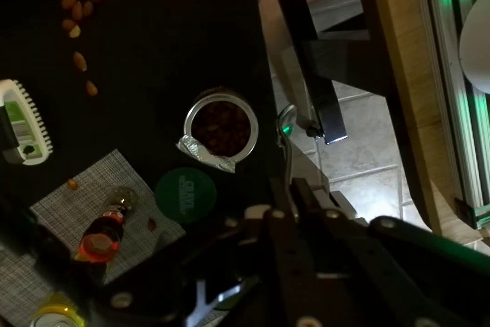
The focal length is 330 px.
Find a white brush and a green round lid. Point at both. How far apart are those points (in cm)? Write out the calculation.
White brush: pixel (38, 131), depth ~ 41.7 cm
Green round lid: pixel (185, 195), depth ~ 47.0 cm
Offset in the image plane ~ 19.7 cm
Depth offset = 47.0 - 41.7 = 5.3 cm
Distance = sqrt(offset in the image plane**2 + depth offset**2) = sqrt(19.7**2 + 5.3**2) = 20.4 cm
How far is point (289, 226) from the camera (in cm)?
11.7
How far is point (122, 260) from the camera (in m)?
0.51
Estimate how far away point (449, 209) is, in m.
0.51
